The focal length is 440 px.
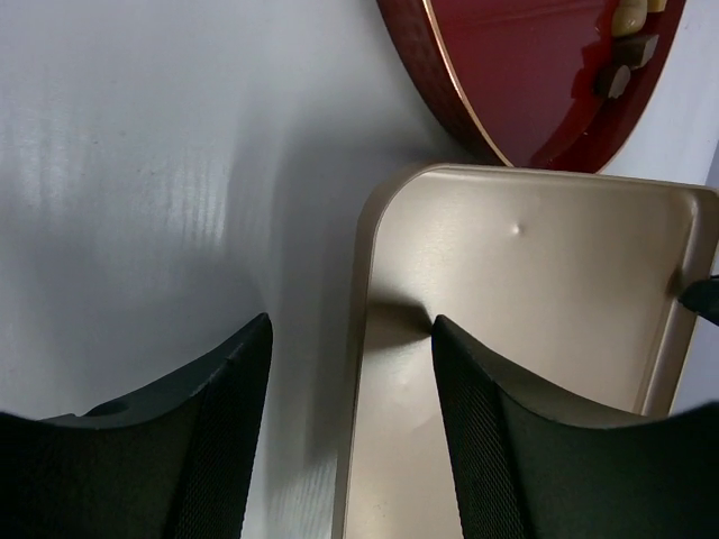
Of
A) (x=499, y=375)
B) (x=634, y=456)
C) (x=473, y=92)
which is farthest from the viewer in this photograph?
(x=473, y=92)

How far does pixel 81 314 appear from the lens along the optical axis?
111 mm

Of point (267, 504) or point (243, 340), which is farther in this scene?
point (267, 504)

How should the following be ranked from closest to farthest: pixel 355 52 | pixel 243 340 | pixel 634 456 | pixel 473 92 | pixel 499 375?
pixel 634 456
pixel 499 375
pixel 243 340
pixel 355 52
pixel 473 92

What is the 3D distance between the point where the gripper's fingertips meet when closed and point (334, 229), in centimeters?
3.7

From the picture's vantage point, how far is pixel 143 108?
0.362 ft

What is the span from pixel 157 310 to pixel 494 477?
96 millimetres

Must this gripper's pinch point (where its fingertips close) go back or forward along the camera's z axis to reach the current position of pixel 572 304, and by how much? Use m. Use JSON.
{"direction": "forward", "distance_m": 0.026}

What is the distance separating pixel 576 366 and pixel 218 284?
0.152 metres

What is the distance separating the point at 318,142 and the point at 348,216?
30mm

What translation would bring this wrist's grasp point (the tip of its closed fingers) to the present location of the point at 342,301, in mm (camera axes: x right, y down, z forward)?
(-4, -7, 24)

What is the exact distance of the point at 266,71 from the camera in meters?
0.131

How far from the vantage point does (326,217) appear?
0.159m

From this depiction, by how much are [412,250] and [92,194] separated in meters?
0.089

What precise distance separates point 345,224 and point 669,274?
155 mm

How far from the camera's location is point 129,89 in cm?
10.7

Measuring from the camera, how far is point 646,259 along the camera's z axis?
0.191 meters

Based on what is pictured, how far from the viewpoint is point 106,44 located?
0.334 feet

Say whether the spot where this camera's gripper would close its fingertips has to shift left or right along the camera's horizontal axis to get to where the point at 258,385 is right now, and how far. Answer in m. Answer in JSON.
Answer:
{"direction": "left", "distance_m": 0.025}

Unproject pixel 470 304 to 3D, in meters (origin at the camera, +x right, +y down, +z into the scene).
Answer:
(0.039, 0.012, 0.156)

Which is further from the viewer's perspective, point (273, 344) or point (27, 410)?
point (273, 344)

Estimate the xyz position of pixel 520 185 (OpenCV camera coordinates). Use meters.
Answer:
(0.054, -0.029, 0.147)

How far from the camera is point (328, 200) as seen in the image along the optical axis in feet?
0.518

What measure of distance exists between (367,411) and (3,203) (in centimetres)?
11.7

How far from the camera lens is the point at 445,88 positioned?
15.8 centimetres

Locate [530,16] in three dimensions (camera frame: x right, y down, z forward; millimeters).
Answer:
(83, -125, 213)

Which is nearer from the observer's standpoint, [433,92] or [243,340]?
[243,340]
